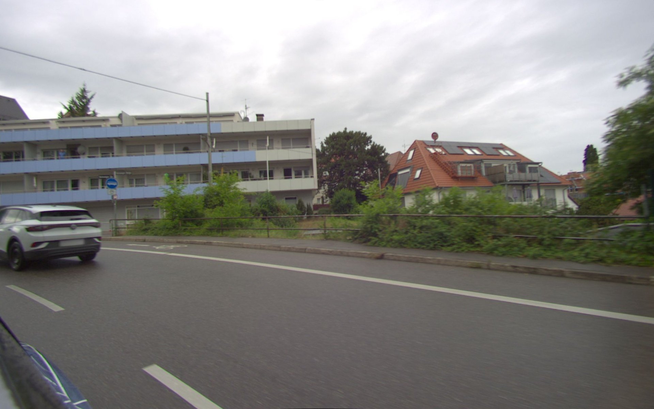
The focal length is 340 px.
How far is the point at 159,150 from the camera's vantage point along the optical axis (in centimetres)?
3255

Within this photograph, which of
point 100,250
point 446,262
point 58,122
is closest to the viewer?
point 446,262

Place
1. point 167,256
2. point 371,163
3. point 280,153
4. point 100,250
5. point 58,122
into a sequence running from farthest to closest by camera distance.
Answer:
point 371,163, point 58,122, point 280,153, point 167,256, point 100,250

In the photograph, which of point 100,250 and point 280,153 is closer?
point 100,250

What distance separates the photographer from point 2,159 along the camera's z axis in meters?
31.7

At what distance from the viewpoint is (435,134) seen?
140 ft

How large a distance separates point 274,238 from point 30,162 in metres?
30.5

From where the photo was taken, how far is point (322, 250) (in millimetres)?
9678

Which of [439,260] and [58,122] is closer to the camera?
[439,260]

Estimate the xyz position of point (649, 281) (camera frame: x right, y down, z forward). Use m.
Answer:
(5.14, 1.19, 5.34)

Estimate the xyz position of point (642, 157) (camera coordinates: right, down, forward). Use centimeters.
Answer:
(608, -85, 644)

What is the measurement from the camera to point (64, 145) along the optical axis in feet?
105

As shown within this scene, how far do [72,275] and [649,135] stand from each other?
1237cm

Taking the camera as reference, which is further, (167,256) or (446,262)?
(167,256)

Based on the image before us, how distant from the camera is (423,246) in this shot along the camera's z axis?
29.8 ft

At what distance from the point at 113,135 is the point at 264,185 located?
46.8 ft

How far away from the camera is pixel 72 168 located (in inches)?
1198

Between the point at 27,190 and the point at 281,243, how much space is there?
31.5 metres

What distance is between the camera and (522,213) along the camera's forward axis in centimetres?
876

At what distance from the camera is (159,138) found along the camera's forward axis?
104 feet

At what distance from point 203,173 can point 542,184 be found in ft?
121

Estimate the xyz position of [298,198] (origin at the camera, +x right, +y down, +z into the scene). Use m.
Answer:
(-2.14, -0.39, 30.89)

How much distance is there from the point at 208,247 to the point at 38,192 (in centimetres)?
2949
